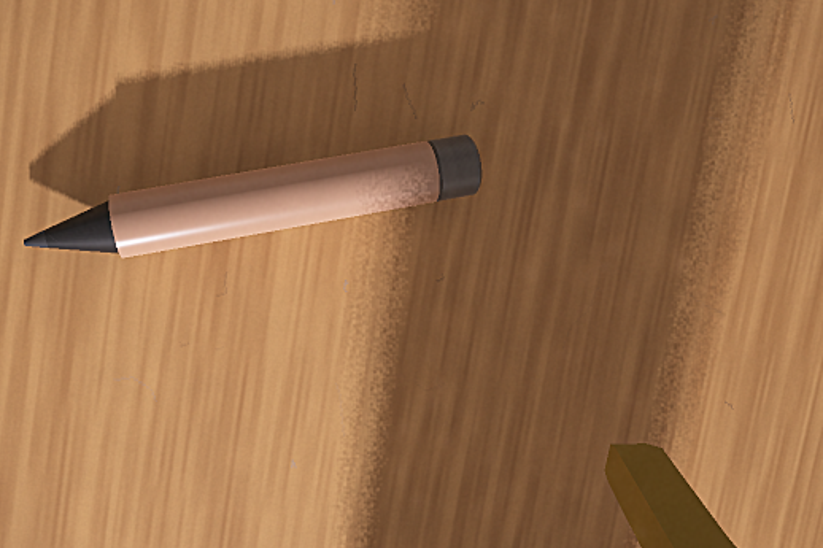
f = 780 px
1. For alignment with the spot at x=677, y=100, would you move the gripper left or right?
Right
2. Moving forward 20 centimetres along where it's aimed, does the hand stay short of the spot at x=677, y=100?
No
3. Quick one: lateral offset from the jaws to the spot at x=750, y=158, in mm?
Right by 154 millimetres
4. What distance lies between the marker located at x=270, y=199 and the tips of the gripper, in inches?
4.4 inches
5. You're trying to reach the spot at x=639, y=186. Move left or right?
Right
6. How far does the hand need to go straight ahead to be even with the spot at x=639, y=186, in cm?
14.2 centimetres
